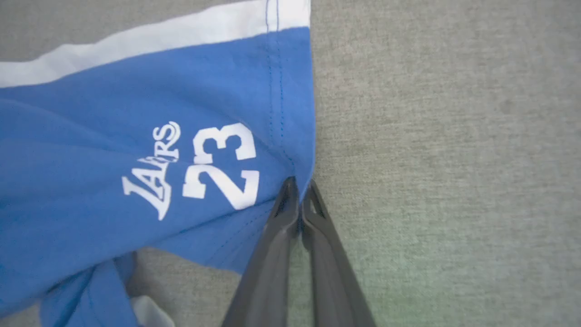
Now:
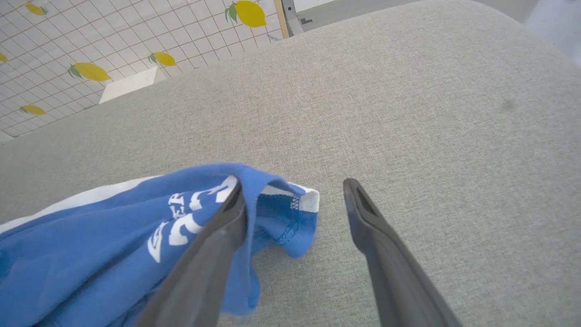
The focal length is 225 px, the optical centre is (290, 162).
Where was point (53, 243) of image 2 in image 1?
out of view
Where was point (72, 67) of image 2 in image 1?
out of view
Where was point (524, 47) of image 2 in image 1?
out of view
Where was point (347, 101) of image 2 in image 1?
out of view
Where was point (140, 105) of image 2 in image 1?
out of view
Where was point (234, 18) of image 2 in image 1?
out of view
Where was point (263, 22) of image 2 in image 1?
out of view
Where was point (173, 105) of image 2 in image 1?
out of view
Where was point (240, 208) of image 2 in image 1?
on the gripper
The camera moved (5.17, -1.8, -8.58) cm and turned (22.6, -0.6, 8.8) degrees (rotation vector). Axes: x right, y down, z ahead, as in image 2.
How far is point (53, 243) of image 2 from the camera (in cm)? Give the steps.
In image 1: out of view, so can't triangulate
Depth by eye ≈ 15.9 cm
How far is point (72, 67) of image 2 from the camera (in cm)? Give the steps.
In image 1: out of view, so can't triangulate
Depth by eye ≈ 72.3 cm
